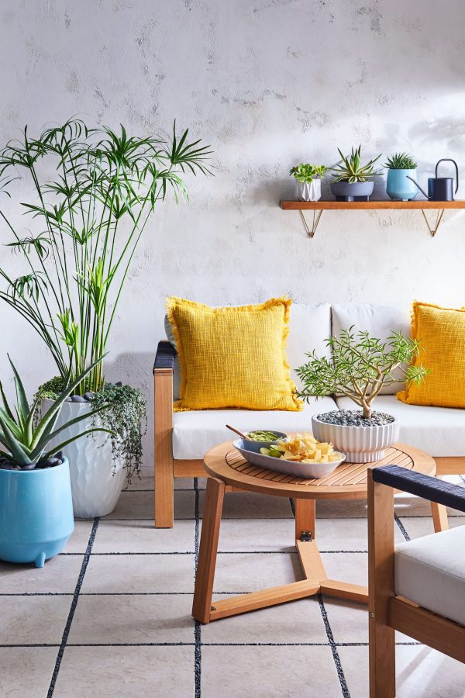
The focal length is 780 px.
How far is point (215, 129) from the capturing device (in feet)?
12.3

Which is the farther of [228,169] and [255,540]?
[228,169]

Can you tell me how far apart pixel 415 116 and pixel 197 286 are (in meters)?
1.34

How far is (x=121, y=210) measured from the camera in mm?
3172

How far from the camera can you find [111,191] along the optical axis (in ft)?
12.2

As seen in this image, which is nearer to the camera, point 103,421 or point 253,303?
point 103,421

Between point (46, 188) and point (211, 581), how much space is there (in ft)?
7.10

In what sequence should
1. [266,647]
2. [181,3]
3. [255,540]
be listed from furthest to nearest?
[181,3] → [255,540] → [266,647]

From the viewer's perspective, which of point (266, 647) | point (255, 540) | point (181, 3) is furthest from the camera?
point (181, 3)

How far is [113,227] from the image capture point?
3.76 metres

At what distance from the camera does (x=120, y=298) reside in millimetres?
3803

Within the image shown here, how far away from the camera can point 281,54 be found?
3.70m

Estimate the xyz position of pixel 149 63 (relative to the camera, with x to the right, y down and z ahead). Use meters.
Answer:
(-0.39, -1.35, 3.67)

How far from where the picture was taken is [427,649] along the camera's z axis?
2.19 meters

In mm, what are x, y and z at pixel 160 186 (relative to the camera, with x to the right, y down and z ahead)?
(-346, -783, 3748)

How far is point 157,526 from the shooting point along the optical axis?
10.3 ft

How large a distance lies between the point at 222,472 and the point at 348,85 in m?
2.25

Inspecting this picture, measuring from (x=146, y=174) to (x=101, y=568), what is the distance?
1.89 m

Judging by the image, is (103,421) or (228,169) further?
(228,169)

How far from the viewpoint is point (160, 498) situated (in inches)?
123

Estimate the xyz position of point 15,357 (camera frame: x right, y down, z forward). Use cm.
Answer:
(-107, 4, 383)

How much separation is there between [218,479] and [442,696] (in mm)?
834

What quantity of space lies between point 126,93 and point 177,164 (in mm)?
460
